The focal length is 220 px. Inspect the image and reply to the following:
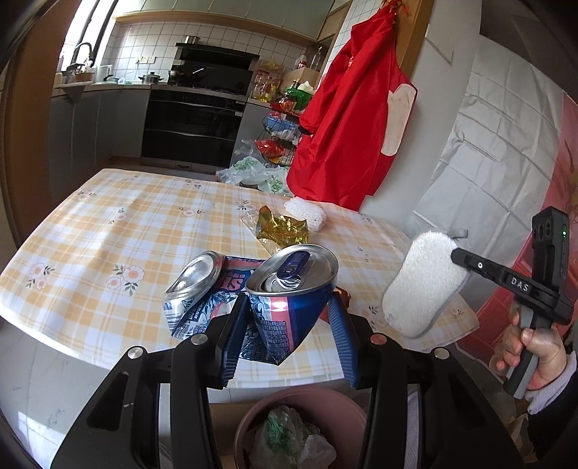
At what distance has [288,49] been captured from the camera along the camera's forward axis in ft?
5.95

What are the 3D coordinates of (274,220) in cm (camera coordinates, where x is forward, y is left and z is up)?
(47.7, 2.8, 4.0)

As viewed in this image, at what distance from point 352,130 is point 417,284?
57.9cm

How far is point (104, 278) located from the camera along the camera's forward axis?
0.26m

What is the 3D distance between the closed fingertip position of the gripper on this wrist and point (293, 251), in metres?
0.03

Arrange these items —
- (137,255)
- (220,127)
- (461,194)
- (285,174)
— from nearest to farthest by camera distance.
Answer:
(137,255), (461,194), (285,174), (220,127)

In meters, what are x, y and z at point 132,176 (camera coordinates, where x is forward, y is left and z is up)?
(0.549, 0.480, 0.197)

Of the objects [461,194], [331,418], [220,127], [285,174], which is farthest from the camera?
[220,127]

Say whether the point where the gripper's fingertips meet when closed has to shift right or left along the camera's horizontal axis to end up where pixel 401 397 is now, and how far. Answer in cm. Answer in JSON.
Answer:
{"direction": "right", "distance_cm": 3.4}

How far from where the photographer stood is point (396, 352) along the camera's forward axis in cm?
6.7

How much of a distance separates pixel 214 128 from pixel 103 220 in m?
1.71

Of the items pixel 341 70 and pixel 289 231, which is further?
pixel 341 70

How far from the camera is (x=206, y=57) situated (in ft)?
5.25

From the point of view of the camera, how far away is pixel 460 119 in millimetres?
655

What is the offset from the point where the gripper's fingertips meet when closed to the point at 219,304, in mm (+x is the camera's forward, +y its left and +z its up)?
(5, 44, -7)

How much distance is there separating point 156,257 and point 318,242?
1.261 feet

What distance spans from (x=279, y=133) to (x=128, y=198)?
3.765 ft

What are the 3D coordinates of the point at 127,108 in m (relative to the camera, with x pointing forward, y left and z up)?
(1.342, 1.433, 1.185)

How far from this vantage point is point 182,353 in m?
0.07

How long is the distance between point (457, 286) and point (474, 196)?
81.2 cm

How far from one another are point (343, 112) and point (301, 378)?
72.7cm

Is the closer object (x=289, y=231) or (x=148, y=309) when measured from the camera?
(x=148, y=309)

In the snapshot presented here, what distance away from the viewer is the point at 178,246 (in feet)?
1.28

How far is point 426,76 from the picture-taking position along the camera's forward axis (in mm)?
549

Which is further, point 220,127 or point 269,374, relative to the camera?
point 220,127

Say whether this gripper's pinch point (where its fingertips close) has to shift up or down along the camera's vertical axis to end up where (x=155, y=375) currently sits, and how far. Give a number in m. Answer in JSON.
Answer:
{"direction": "down", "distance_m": 0.017}

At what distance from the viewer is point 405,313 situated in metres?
0.28
